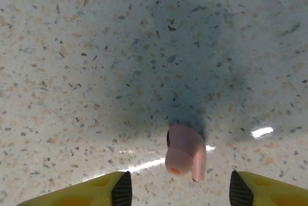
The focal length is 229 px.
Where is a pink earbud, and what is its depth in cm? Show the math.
Pixel: (186, 154)
Edge pixels: (184, 174), (187, 126)
Span in the image = √((187 - 184)² + (174 - 126)²) = 48 px
Physical span ≈ 2.1 cm
Depth = focal length × physical span / span in the image = 229 × 2.1 / 48 = 10.0 cm
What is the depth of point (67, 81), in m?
0.104
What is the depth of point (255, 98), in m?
0.103
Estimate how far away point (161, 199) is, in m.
0.121
